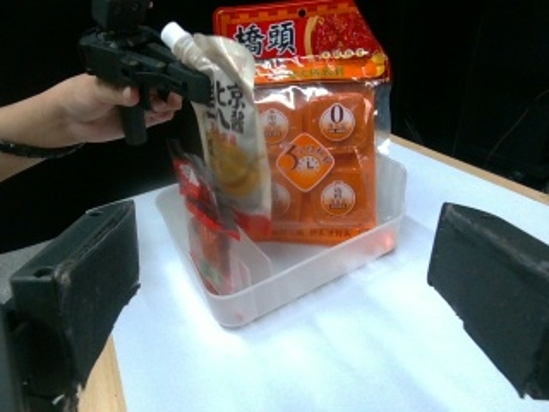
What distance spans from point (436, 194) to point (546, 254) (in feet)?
1.531

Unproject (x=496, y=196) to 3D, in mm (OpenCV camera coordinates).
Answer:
(276, -12, 486)

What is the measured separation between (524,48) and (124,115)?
145.1 centimetres

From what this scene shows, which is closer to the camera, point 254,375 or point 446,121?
point 254,375

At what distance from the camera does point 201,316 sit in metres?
0.359

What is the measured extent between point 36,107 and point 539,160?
167.0 centimetres

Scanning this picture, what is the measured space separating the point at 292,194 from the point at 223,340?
166mm

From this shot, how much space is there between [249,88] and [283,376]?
22.4 cm

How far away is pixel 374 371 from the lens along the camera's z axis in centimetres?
29.9

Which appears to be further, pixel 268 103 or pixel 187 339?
pixel 268 103

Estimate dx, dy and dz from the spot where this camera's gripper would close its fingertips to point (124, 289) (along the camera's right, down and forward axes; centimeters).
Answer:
(-3.3, 1.2, -3.3)

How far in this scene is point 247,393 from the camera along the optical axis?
290mm

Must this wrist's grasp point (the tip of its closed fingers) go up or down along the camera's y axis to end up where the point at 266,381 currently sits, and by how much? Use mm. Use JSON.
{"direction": "down", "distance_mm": 134}

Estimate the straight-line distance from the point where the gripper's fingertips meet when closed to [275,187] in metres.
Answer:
0.298

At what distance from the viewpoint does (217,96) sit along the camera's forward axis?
279 millimetres

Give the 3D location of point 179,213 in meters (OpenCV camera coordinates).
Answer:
(-0.105, 0.008, 0.402)

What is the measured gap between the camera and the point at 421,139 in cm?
172.3

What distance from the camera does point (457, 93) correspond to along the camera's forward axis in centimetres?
152.8

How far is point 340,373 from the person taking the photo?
299mm

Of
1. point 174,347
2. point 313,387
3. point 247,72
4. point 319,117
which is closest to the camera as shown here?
point 247,72

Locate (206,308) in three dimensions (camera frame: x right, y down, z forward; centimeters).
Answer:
(-6.8, 10.2, 36.8)

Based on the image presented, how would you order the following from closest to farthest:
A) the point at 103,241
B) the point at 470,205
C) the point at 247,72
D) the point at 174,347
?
1. the point at 103,241
2. the point at 247,72
3. the point at 174,347
4. the point at 470,205

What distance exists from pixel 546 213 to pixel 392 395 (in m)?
0.308

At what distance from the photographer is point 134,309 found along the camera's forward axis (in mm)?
372

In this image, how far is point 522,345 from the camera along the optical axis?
67 millimetres

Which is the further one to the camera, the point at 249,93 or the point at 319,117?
the point at 319,117

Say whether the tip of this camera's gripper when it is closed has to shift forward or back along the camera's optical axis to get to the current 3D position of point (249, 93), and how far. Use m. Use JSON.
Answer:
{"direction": "forward", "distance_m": 0.144}
